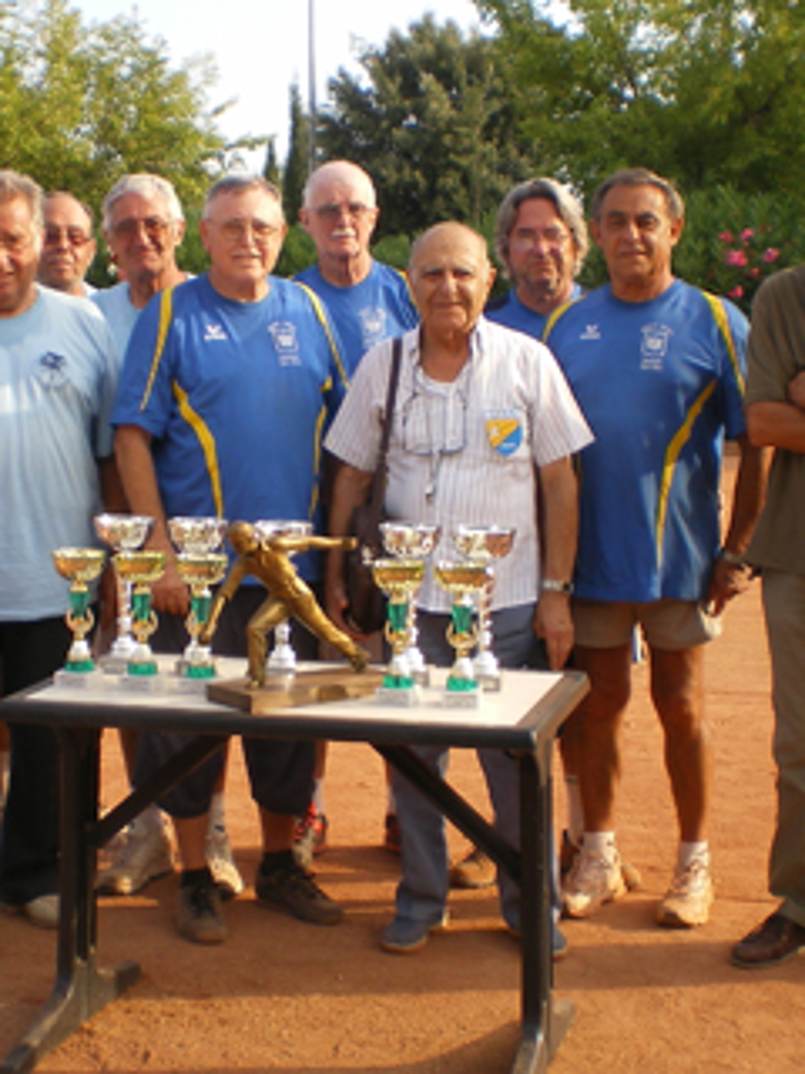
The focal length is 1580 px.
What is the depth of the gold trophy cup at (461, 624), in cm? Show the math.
Edge pixels: (460, 560), (460, 706)
Actual size ≈ 35.1 cm
Size in the image = 706 - 560 = 146 px
Depth = focal length × actual size / size in the image = 1580 × 35.1 / 146 = 379.8 cm
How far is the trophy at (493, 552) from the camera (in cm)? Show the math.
Edge pixels: (498, 525), (482, 688)
Actual size ≈ 39.6 cm
Size in the image = √((498 - 482)² + (688 - 525)²) = 164 px
Depth = focal length × actual size / size in the image = 1580 × 39.6 / 164 = 381.5 cm
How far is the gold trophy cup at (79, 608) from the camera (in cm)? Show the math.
Edge pixels: (79, 547), (79, 683)
Actual size ≈ 35.1 cm
Size in the image = 683 - 547 = 136 px
Depth = focal length × actual size / size in the image = 1580 × 35.1 / 136 = 407.8 cm
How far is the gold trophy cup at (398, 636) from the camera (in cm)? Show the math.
Edge pixels: (397, 558), (392, 704)
Actual size ≈ 35.0 cm
Size in the image = √((397 - 392)² + (704 - 558)²) = 146 px
Depth = focal length × actual size / size in the image = 1580 × 35.0 / 146 = 378.8 cm
